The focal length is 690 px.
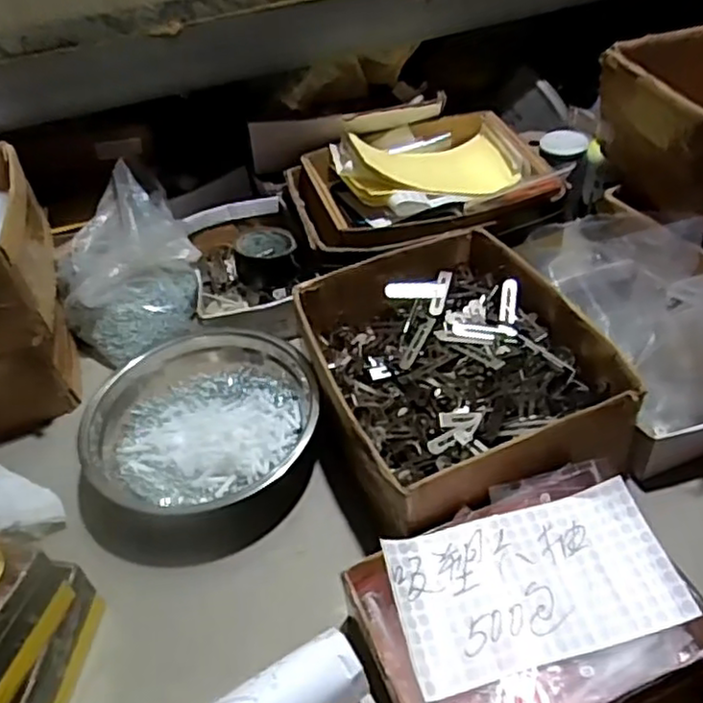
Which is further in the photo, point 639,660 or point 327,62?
point 327,62

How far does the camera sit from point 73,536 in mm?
717

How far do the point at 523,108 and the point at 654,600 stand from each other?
0.750 m

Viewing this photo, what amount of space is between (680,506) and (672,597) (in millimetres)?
161

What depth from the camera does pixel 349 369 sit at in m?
0.777

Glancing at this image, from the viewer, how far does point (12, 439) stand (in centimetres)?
81.8

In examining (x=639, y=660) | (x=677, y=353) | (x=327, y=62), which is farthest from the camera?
(x=327, y=62)

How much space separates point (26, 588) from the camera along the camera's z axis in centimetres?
52.1

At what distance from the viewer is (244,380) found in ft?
2.651

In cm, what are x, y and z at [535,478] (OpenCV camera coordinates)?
(16.2, 11.2, 60.4)

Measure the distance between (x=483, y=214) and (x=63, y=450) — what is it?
565 mm

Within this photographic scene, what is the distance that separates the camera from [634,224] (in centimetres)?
75.5

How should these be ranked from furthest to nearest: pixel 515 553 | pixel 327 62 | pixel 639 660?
pixel 327 62 > pixel 515 553 > pixel 639 660

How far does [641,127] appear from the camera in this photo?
76.9 cm

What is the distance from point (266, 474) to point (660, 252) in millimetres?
460

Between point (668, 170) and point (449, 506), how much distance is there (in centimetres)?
44.7

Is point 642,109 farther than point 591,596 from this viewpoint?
Yes

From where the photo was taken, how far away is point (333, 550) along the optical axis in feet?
2.180

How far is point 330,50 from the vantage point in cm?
92.0

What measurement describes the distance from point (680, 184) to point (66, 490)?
0.738 metres

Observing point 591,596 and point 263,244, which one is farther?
point 263,244

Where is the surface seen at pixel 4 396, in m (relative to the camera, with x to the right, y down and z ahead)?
(-0.396, 0.051, 0.785)

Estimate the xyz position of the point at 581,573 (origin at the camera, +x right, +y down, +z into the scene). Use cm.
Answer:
(18.7, 18.0, 55.8)
